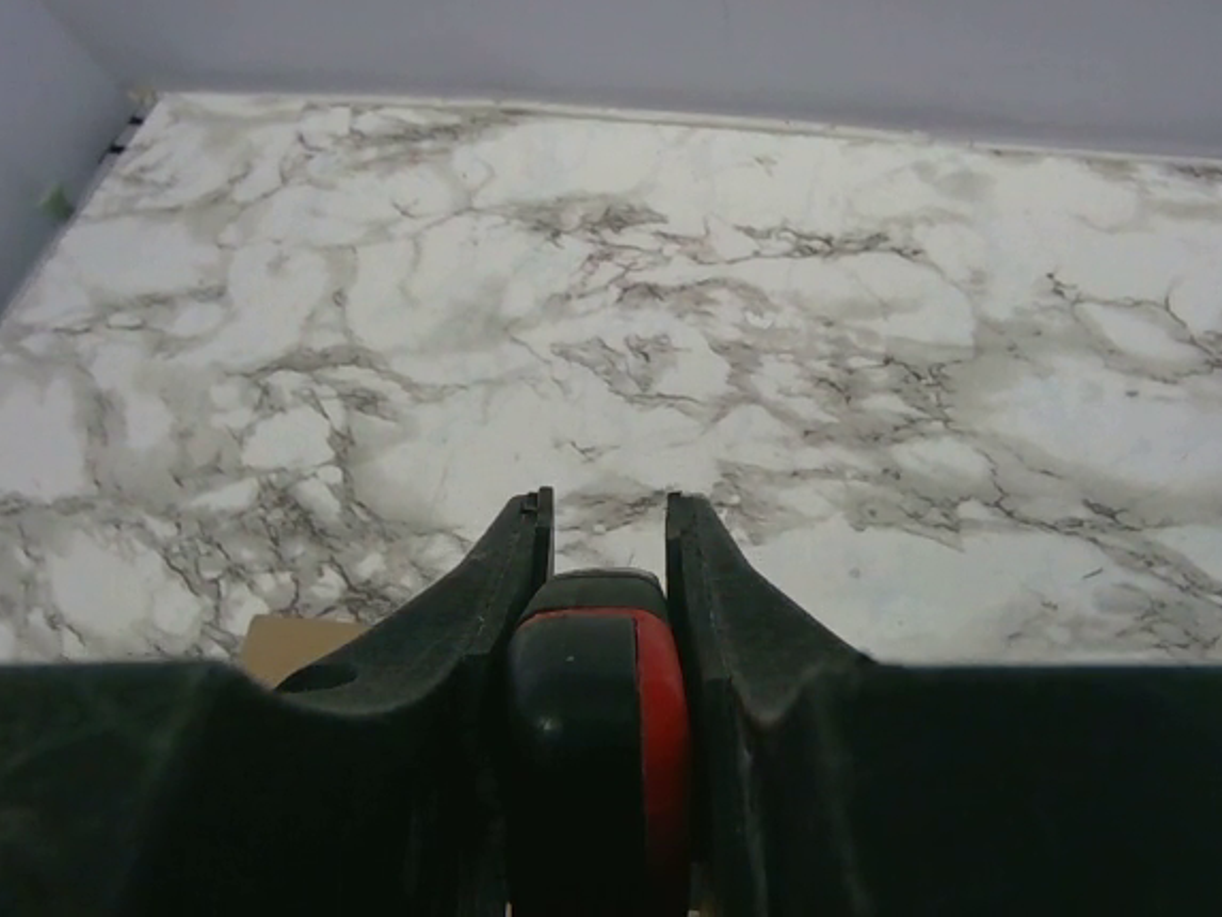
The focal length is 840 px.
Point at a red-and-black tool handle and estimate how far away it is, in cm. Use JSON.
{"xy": [596, 704], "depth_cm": 8.3}
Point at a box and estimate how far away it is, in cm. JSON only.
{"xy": [286, 640], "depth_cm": 34.1}
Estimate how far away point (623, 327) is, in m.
0.453
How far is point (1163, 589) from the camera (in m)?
0.339
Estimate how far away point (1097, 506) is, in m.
0.360
